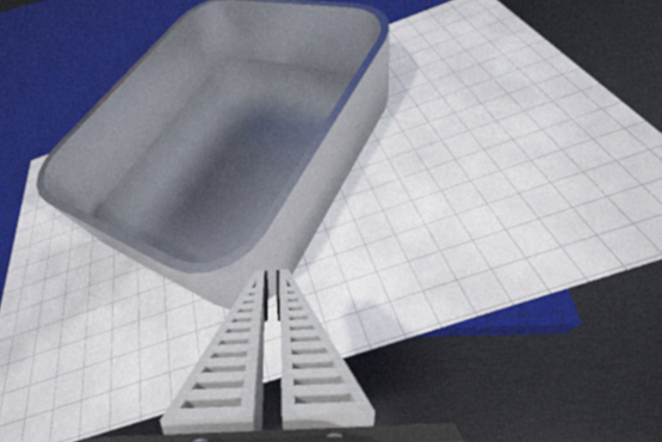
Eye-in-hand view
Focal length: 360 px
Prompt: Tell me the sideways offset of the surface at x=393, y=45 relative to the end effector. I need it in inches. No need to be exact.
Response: Right by 6 in.

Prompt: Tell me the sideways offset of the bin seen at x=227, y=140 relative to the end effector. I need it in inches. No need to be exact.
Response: Left by 2 in.

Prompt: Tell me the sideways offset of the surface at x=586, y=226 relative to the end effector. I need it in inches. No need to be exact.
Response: Right by 9 in.

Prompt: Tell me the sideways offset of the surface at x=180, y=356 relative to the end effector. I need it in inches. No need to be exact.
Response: Left by 3 in.

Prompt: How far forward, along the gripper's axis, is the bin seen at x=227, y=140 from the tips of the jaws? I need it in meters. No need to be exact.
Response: Approximately 0.25 m.

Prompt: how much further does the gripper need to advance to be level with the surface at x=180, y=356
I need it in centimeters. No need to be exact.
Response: Approximately 7 cm.

